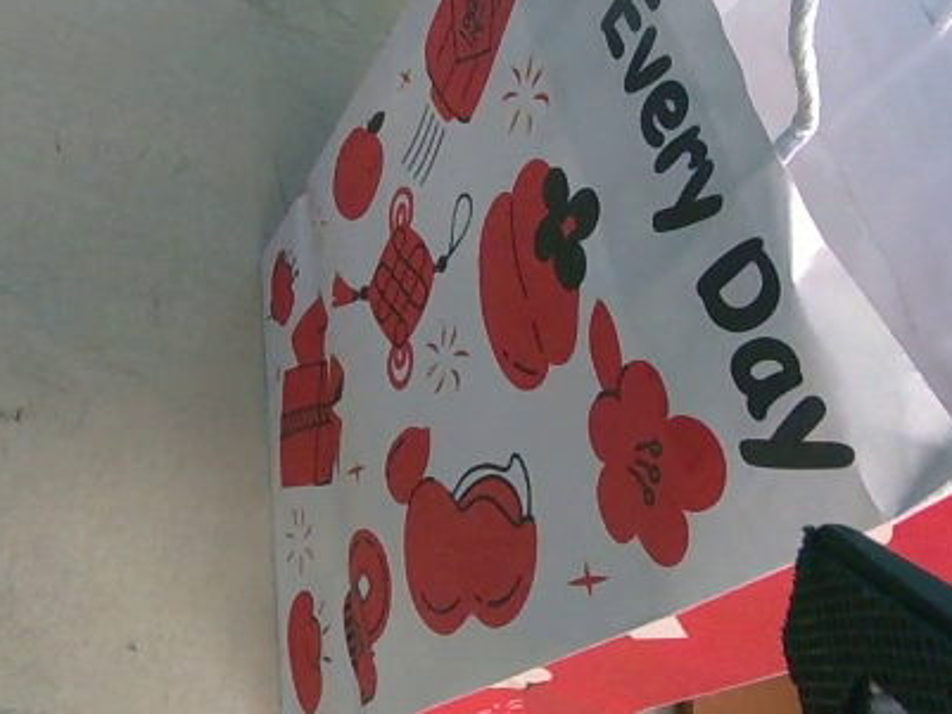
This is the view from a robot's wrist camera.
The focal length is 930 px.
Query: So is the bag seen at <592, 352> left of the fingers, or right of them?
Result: right
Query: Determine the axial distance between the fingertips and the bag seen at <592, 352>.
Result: approximately 10.2 centimeters
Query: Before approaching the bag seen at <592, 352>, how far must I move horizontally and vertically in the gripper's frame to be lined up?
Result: 4.9 centimeters to the right, 3.8 centimeters down
